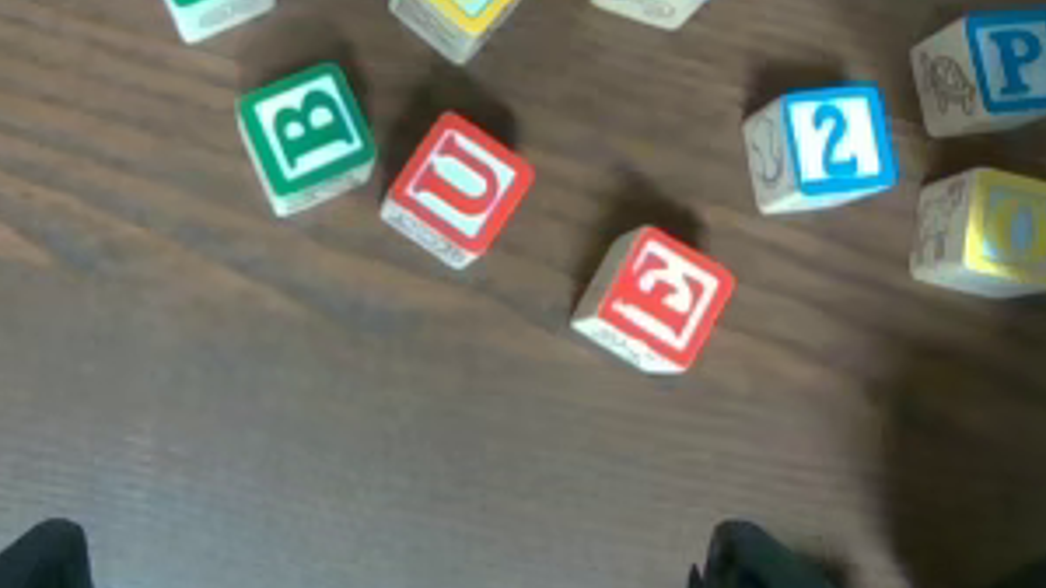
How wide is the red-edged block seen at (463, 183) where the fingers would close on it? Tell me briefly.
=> Width-wise, the red-edged block seen at (463, 183) comes in at 29mm.
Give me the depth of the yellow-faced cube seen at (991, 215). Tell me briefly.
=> The yellow-faced cube seen at (991, 215) sits 318mm from the camera.
